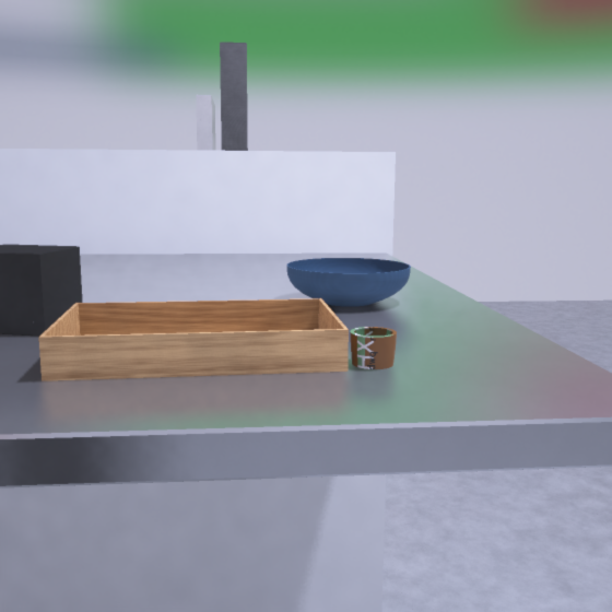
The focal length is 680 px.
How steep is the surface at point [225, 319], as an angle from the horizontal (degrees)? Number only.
90

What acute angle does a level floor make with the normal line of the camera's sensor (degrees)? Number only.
11

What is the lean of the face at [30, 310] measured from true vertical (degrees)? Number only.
0

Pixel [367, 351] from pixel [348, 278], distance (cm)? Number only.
19.8

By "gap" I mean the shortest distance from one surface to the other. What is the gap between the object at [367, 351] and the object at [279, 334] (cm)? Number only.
0.5

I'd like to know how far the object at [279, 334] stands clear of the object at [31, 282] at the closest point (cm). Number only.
2.8

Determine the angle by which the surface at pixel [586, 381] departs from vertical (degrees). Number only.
90

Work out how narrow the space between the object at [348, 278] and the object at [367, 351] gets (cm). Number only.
16.5

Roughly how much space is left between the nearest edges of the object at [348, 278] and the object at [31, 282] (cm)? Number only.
20.7

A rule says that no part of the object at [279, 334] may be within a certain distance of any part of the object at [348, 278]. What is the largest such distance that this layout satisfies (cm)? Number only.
8.3

